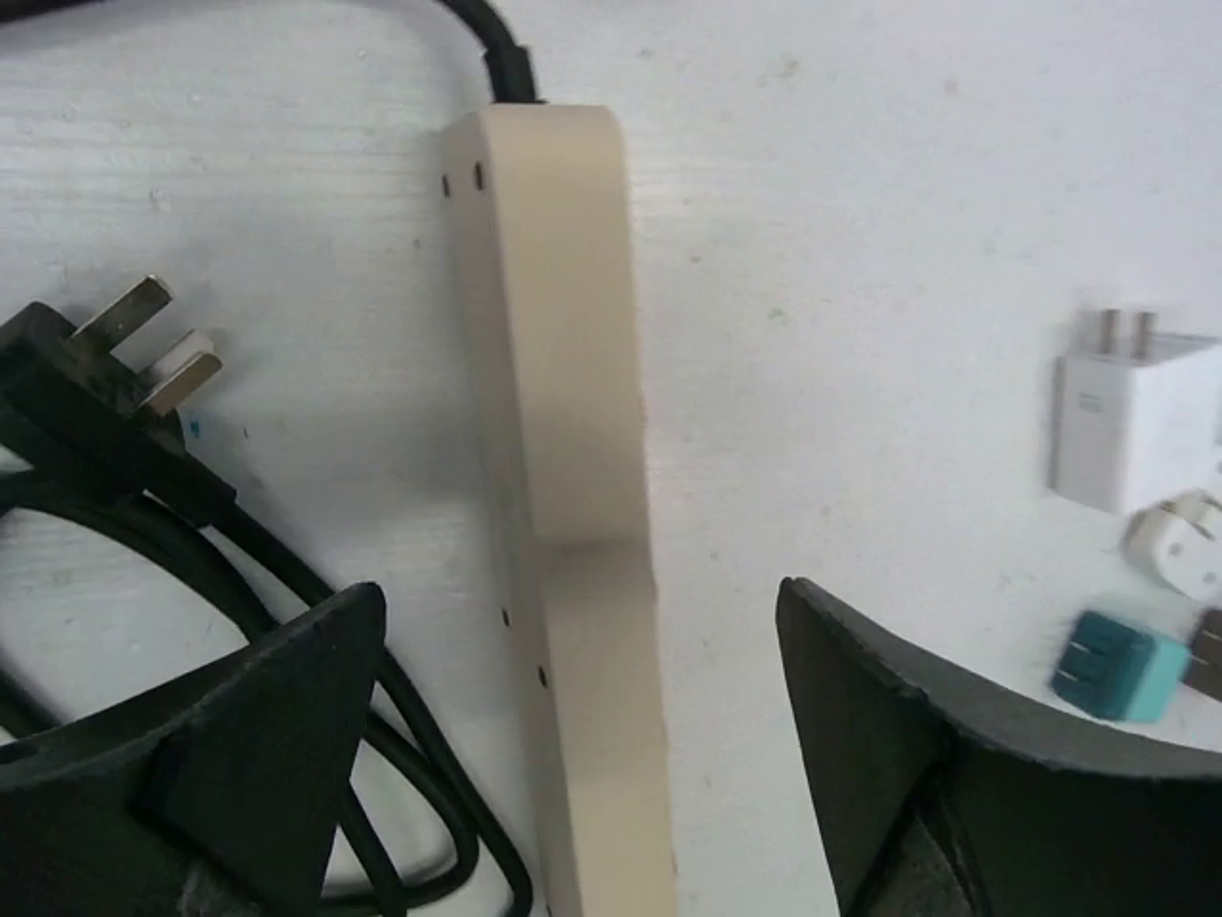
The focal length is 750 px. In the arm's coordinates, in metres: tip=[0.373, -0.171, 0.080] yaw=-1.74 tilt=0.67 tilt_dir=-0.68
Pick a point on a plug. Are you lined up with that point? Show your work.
Plug: pixel (1138, 396)
Where the gripper would land, going straight down: (553, 553)
Error right in the image ≈ 0.214 m
Error up in the image ≈ 0.021 m
Image right, in the arm's axes = (cos(yaw), sin(yaw)) = (cos(-1.74), sin(-1.74)) = (-0.168, -0.986)
Image up, in the arm's axes = (-sin(yaw), cos(yaw)) = (0.986, -0.168)
Move = error right · image right + error up · image up = 0.214 · (-0.168, -0.986) + 0.021 · (0.986, -0.168) = (-0.015, -0.215) m
Goal = tip + move = (0.373, -0.171) + (-0.015, -0.215) = (0.358, -0.386) m
Length of the move = √((-0.015)² + (-0.215)²) = 0.216 m
Lined up (within 0.02 m)? 0.216 ≥ 0.02, so no
